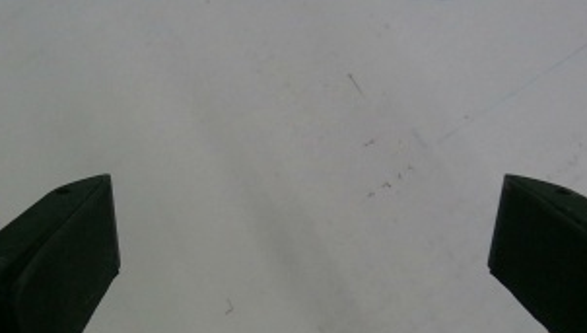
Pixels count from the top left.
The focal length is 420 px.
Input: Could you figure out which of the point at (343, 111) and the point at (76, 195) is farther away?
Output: The point at (343, 111)
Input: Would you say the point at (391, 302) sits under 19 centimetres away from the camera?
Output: Nope
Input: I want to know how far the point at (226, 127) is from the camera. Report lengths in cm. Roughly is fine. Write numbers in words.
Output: Twenty-six centimetres
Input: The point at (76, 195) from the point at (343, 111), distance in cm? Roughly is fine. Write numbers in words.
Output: Twenty-one centimetres
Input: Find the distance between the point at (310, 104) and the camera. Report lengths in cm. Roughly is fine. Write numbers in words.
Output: Twenty-seven centimetres
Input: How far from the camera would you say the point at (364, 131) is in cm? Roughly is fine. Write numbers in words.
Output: Twenty-seven centimetres
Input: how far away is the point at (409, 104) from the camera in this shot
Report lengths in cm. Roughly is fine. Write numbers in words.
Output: Twenty-seven centimetres
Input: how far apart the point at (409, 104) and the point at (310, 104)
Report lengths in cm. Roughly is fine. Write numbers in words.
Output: Six centimetres
